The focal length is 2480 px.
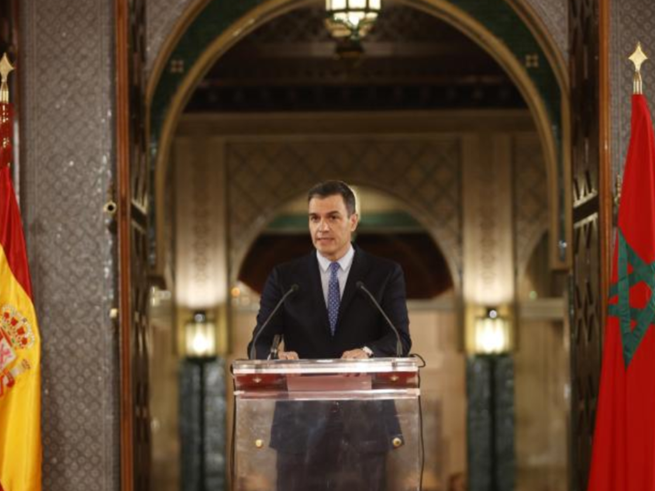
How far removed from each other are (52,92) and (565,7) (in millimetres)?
3090

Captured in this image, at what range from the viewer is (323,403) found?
8547mm

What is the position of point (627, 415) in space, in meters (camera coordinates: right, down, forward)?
(1.40, 0.79, 11.53)

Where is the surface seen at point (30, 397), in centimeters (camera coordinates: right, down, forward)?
(-140, 72, 1173)

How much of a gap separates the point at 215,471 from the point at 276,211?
2.79m

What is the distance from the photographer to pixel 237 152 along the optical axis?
85.7ft

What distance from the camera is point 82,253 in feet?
42.1

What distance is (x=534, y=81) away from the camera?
1657 cm

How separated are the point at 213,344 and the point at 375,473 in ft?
56.5

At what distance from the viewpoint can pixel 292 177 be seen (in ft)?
85.3

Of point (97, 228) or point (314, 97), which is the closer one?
point (97, 228)

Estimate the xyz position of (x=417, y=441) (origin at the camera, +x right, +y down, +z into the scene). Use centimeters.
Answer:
(31, 67, 848)

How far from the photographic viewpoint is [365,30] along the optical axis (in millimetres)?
17968

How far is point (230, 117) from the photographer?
85.4ft

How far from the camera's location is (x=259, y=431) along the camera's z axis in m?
8.56

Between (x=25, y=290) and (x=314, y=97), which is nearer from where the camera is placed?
(x=25, y=290)

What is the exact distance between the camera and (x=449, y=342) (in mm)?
26558

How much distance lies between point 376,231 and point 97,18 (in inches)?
566

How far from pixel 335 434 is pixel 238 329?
1804 cm

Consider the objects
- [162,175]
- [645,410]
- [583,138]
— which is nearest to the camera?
[645,410]

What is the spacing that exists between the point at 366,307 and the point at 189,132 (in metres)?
16.4

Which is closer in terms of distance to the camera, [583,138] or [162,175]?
[583,138]

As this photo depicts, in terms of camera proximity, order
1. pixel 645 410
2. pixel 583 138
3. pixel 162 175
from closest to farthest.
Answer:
pixel 645 410, pixel 583 138, pixel 162 175
